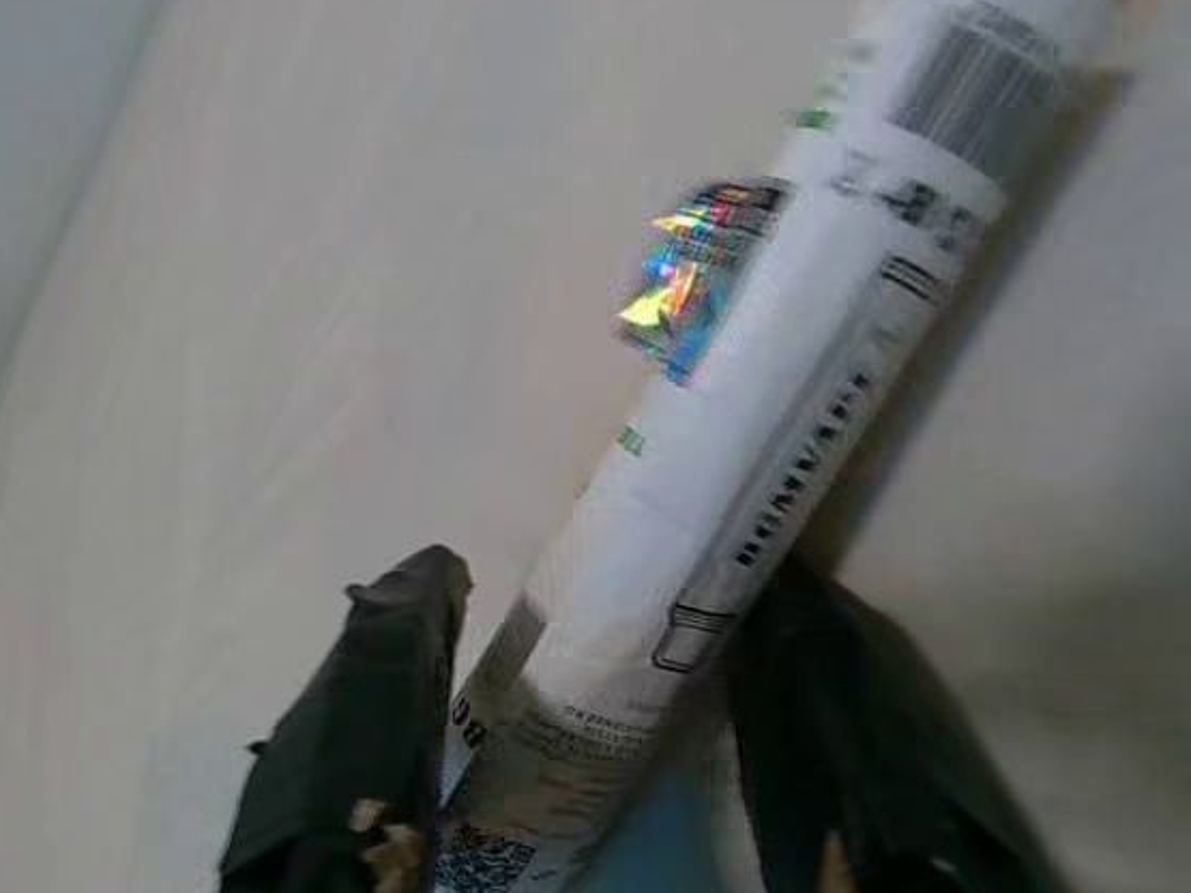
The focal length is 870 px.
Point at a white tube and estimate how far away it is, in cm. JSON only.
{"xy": [949, 86], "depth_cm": 7.1}
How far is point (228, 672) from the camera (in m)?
0.227
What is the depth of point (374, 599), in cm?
9.2
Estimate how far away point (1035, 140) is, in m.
0.076
